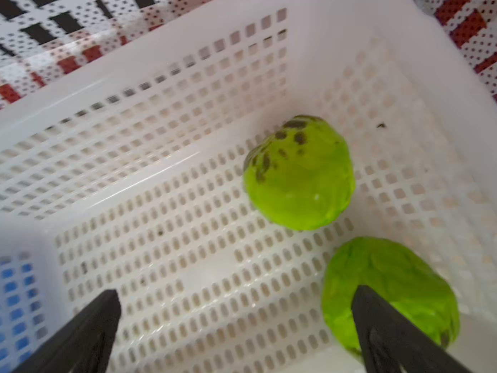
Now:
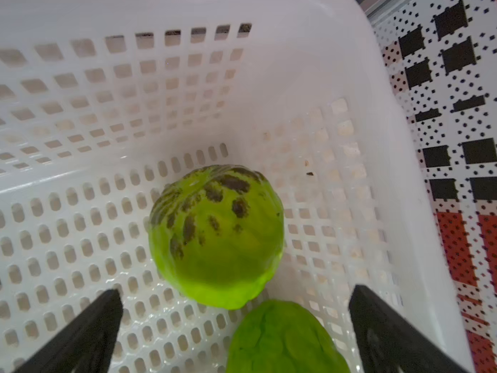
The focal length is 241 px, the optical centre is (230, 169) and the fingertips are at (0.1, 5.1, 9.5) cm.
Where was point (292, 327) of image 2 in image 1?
[379, 250]
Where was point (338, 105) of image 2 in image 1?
[376, 43]
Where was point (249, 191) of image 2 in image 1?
[307, 126]
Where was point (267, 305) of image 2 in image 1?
[355, 240]
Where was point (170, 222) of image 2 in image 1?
[254, 162]
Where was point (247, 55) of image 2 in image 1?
[291, 33]
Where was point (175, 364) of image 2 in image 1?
[281, 296]
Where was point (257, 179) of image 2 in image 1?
[314, 119]
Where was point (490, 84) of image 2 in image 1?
out of view
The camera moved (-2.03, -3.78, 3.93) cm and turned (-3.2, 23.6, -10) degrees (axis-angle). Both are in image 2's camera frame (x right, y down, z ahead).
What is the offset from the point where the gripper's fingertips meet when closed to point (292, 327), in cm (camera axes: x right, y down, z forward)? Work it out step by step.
Match in image 1: (379, 250)
Lens distortion: small
Without the rotation = (379, 250) rotated by (3.2, -23.6, 10) degrees = (251, 239)
Shift in y = 239 - 327 = -88 px
Pixels from centre = 239 - 169 = 70 px
Depth = (focal length * move down - pixels from centre * move ahead) / shift = (241 * (-3.78) - 70 * 3.93) / (-88) = (-910.98 - 275.1) / (-88) = -1186.08 / (-88) = 13.5 cm
Right of the camera ≈ 3.5 cm
Down from the camera ≈ 8.3 cm
Offset = (right, down, depth) - fingertips = (3.5, 8.3, 13.5) - (0.1, 5.1, 9.5) = (3.4, 3.2, 4.0) cm
Is that point where the fingertips would close? no
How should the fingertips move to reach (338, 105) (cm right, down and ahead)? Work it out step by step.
Match in image 1: (376, 43)
Lens distortion: small
Without the rotation = (376, 43) rotated by (3.2, -23.6, 10) degrees = (282, 62)
Shift in x = 282 - 338 = -56 px
Pixels from centre = 282 - 230 = 52 px
Depth = (focal length * move right - pixels from centre * move ahead) / shift = (241 * (-2.03) - 52 * 3.93) / (-56) = (-489.23 - 204.36) / (-56) = -693.59 / (-56) = 12.4 cm
Right of the camera ≈ 5.5 cm
Down from the camera ≈ -3.0 cm
Offset = (right, down, depth) - fingertips = (5.5, -3.0, 12.4) - (0.1, 5.1, 9.5) = (5.4, -8.1, 2.9) cm
Is that point where the fingertips would close? no
